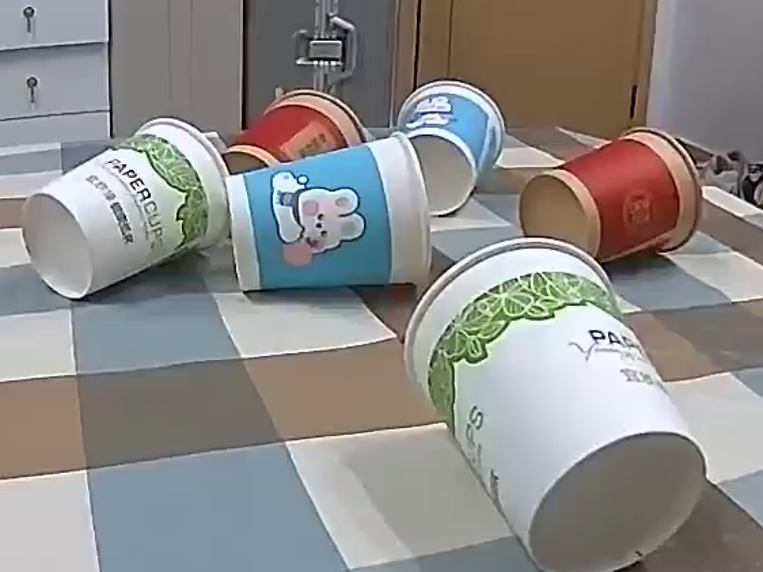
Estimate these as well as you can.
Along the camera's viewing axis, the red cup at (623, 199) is 45 centimetres out.
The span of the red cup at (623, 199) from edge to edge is 7 centimetres.
